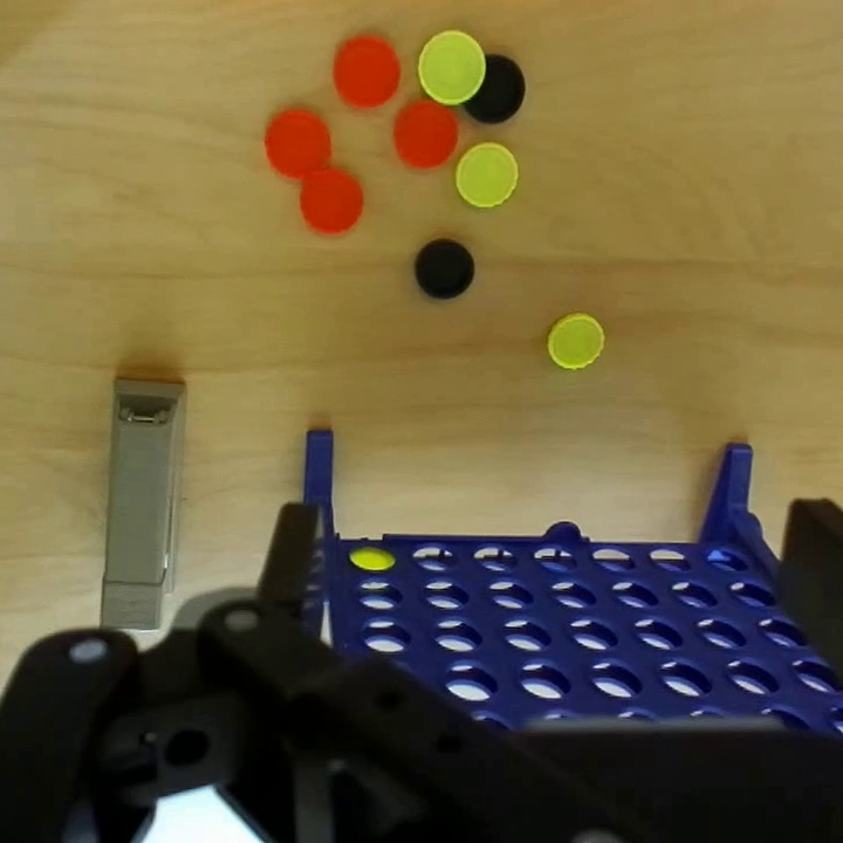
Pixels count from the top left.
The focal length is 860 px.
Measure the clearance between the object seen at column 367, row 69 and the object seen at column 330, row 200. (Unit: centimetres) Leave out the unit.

3.2

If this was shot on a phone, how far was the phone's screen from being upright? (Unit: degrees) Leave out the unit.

61

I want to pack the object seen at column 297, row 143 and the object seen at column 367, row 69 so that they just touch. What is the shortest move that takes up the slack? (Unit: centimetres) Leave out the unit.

1.6

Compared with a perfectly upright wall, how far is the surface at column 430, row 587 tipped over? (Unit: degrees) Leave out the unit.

1

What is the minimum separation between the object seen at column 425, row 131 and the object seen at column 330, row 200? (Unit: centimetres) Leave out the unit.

2.5

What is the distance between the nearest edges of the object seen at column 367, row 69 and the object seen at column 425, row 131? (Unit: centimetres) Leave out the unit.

1.0

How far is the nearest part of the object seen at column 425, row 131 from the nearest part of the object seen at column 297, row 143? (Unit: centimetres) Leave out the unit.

3.3

